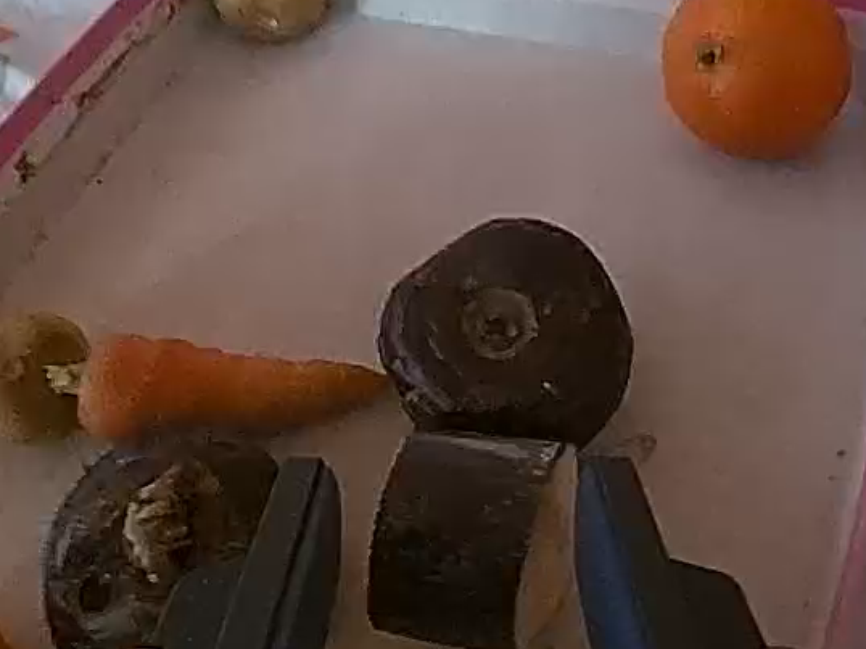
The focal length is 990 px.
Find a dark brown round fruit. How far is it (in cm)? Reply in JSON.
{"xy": [507, 335], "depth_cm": 15.9}
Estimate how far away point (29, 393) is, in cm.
16.8
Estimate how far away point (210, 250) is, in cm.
21.2
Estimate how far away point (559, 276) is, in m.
0.16
